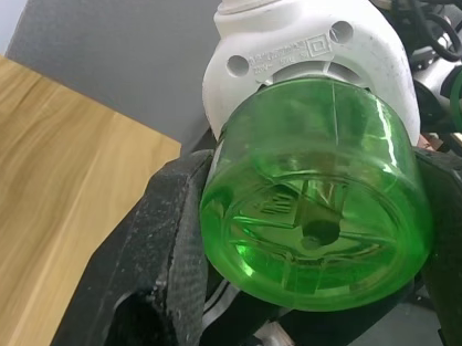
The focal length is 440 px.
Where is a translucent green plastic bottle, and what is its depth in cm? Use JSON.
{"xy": [315, 213], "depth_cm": 8.3}
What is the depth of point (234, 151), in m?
0.085
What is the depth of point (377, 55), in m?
0.110
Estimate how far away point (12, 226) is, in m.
0.369
